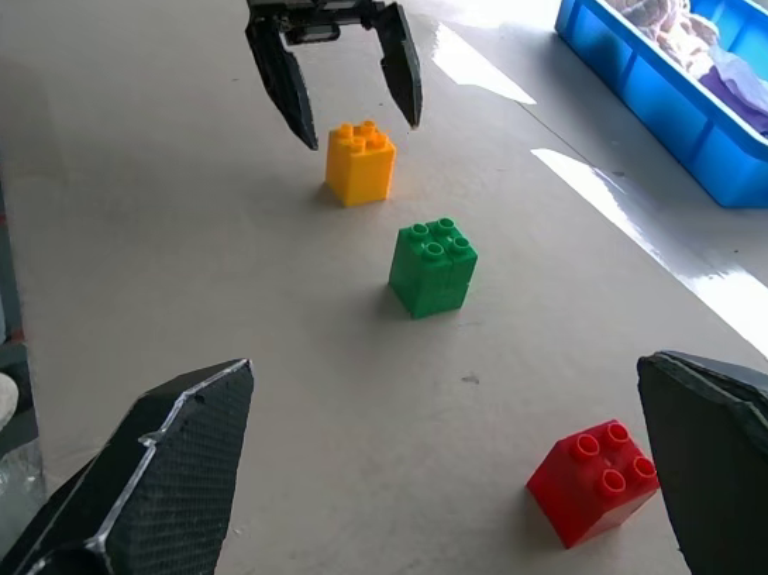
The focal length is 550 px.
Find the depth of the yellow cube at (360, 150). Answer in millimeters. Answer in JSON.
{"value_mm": 311}

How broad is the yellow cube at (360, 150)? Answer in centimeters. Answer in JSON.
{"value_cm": 4.0}

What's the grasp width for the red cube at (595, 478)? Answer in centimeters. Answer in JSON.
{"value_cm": 4.5}

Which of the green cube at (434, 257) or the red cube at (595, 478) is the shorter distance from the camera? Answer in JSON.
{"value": "red cube"}

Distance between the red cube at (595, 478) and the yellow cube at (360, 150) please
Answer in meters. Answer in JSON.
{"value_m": 0.212}

